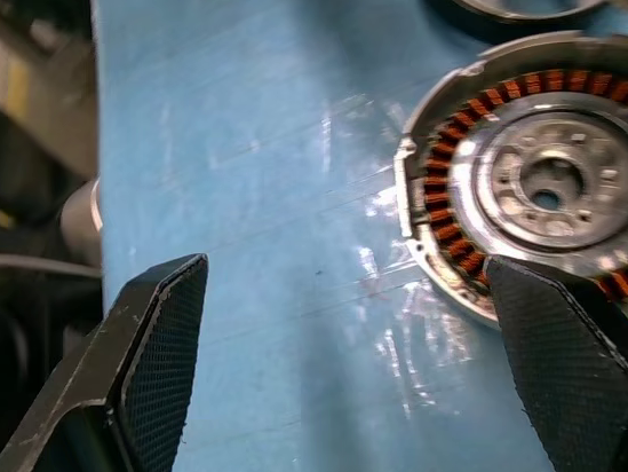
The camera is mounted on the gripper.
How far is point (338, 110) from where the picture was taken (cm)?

approximately 19.4 cm

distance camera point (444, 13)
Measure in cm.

approximately 16.9 cm

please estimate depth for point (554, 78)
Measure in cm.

approximately 14.2 cm

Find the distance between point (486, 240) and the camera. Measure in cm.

approximately 13.8 cm

